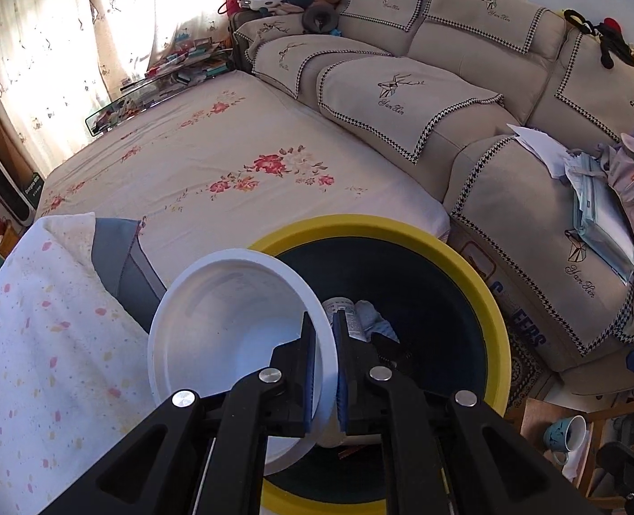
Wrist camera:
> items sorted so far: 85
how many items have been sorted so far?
85 items have been sorted so far.
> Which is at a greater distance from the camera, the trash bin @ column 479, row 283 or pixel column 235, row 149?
Pixel column 235, row 149
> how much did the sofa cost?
i can't tell what the sofa cost from a photo.
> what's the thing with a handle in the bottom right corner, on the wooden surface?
it looks like a blue mug.
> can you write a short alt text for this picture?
a gripper holds a white bowl over a yellow-rimmed bin, with a floral-covered bed and a beige sofa behind.
